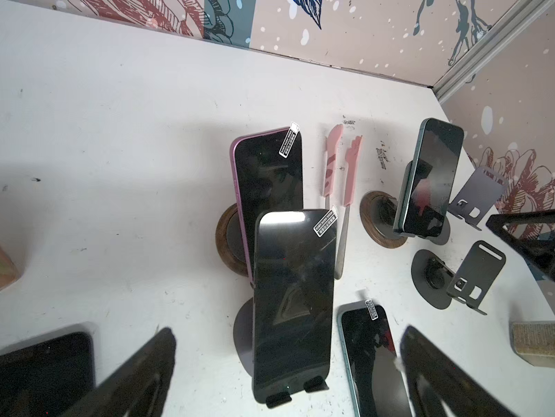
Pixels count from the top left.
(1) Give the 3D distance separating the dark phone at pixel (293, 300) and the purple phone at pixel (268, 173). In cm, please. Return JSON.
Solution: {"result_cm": 10.2}
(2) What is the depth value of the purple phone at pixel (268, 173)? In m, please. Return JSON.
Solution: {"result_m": 0.208}
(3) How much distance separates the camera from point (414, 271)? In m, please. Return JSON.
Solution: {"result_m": 0.363}
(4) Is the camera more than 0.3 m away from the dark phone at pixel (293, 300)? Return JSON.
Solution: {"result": false}
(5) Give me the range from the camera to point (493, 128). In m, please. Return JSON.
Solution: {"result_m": 0.559}
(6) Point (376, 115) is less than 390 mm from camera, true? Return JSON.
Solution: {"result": false}
